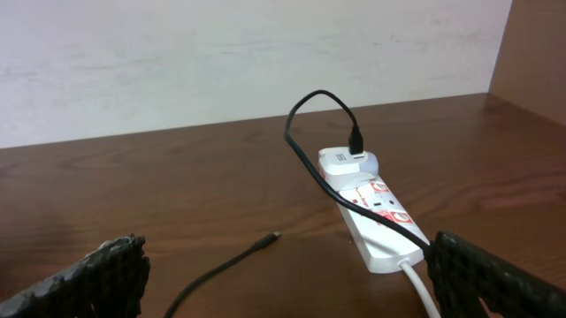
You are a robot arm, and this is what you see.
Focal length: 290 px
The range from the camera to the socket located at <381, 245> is 26.8 centimeters.
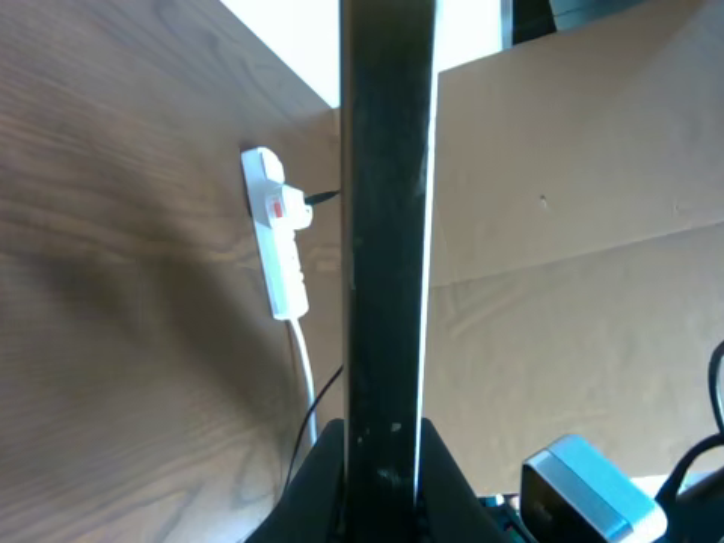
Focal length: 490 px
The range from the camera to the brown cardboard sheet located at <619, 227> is 85.7 centimeters.
